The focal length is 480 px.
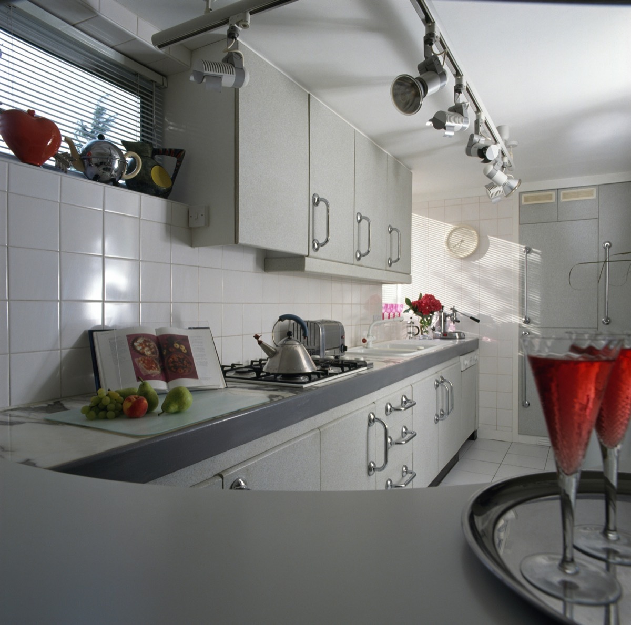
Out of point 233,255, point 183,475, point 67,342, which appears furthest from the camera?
point 233,255

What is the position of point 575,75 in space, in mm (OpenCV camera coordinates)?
(1236, -1127, 2279)

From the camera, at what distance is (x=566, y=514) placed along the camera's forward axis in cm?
40

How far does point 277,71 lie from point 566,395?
2151 mm

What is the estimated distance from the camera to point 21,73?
1.62 m

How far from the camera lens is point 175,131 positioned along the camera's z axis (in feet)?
7.02

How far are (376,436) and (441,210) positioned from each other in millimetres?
3104

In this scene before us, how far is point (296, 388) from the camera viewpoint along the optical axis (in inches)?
67.4

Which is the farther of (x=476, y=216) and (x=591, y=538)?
(x=476, y=216)

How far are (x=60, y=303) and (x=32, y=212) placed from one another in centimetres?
30

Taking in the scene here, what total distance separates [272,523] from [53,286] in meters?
1.35

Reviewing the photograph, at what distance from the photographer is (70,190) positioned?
1585 millimetres

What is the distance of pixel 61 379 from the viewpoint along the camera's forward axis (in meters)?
1.58

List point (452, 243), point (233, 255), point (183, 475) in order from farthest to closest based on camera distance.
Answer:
point (452, 243), point (233, 255), point (183, 475)

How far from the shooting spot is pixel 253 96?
2.00 meters

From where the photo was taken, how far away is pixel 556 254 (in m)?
4.21

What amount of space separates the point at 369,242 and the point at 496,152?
86 centimetres

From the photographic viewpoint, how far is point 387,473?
91.7 inches

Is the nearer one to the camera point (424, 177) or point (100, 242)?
point (100, 242)

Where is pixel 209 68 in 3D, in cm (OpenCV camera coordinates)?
(-34, -78, 153)

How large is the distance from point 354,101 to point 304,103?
0.34 m

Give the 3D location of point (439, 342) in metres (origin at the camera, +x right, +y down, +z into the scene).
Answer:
(1.02, 0.25, 3.94)
